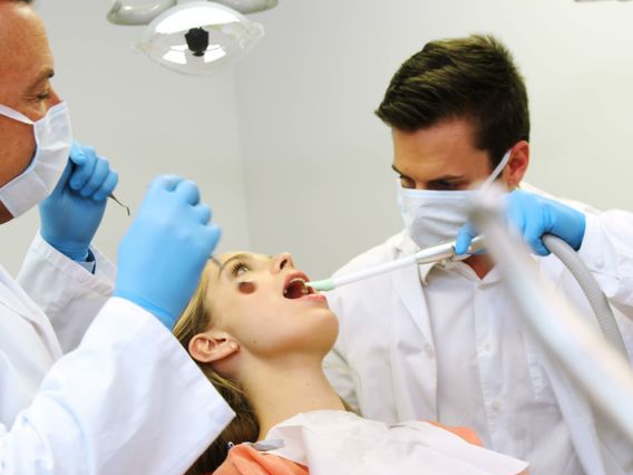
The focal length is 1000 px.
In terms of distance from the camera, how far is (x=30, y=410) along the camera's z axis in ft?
3.51

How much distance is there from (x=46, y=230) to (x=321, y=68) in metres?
1.64

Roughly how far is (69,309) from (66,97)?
1509mm

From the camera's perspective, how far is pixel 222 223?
3394 mm

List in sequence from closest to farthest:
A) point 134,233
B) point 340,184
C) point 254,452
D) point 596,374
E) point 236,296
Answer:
1. point 596,374
2. point 134,233
3. point 254,452
4. point 236,296
5. point 340,184

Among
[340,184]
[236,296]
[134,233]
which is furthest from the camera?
[340,184]

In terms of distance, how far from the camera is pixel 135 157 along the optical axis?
10.6 feet

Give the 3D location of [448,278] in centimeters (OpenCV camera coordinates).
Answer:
(27, 8, 202)

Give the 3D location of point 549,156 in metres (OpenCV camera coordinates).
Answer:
(0.61, -0.21, 2.57)

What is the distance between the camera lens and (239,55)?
179 centimetres

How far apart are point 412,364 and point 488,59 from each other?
632 millimetres

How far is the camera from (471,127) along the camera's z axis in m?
1.91

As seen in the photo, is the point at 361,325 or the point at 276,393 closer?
the point at 276,393

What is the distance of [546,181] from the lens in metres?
2.58

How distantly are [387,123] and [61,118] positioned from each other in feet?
2.42

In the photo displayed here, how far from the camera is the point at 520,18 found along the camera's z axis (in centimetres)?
263

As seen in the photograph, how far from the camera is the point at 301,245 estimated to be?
326 cm

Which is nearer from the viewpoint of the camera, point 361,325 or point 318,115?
point 361,325

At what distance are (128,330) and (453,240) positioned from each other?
89 centimetres

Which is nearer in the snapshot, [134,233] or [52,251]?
[134,233]

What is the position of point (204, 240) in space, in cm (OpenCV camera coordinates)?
(-14, 0, 124)

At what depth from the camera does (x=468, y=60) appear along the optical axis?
1986 mm

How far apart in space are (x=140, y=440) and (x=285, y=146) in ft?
7.56
